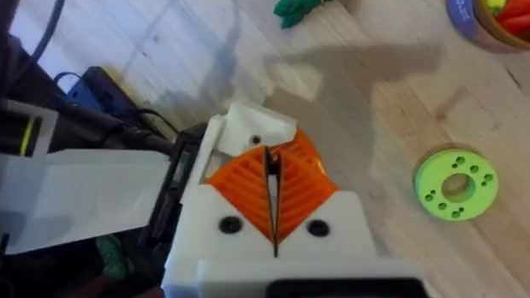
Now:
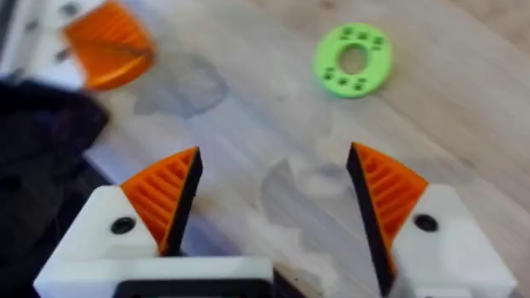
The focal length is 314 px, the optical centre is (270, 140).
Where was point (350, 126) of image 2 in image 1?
[431, 236]
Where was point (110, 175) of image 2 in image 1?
hidden
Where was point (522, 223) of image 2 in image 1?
out of view
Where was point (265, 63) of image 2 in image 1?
[363, 161]
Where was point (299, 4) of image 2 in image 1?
[414, 109]
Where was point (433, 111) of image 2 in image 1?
[511, 241]
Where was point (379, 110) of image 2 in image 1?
[462, 229]
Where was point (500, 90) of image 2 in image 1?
out of view
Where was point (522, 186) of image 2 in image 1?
out of view
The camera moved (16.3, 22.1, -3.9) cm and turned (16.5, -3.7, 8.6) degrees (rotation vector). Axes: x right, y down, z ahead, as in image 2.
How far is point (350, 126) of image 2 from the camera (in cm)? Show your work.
Match in image 1: (431, 236)
Lens distortion: small
Without the rotation = (431, 236) rotated by (-16.5, 3.7, -8.6) degrees = (505, 321)
Parallax in y = 321 - 126 = 195 px
Pixels from centre = 321 - 140 = 181 px
Depth = (focal length · move down - pixels from centre · move ahead) / parallax = (314 · 22.1 - 181 · (-3.9)) / 195 = (6939.4 - (-705.9)) / 195 = 7645.3 / 195 = 39.2 cm
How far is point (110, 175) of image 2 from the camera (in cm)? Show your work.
Match in image 1: hidden, so can't triangulate
Estimated depth ≈ 45.2 cm
